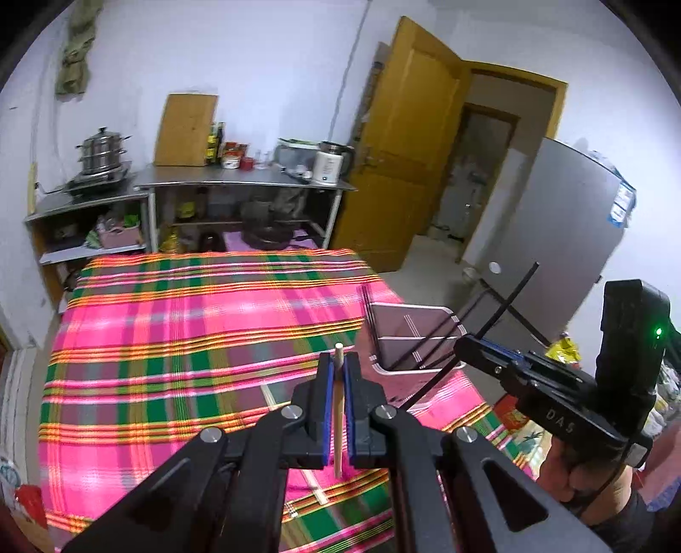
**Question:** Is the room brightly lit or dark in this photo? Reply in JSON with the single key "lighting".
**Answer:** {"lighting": "brightly lit"}

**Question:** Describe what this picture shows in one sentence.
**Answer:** A room with a pink and green plaid cloth spread out in front, a pinkish basket with dark sticks on it, two black grippers, and kitchen counters, an open wooden door and a grey fridge behind.

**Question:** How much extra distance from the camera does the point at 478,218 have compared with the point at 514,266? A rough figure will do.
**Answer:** 1687 millimetres

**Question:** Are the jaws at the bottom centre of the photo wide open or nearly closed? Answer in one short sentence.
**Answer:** They are nearly closed, with a thin pale stick between them.

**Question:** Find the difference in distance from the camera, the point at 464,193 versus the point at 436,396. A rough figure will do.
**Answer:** 3024 millimetres

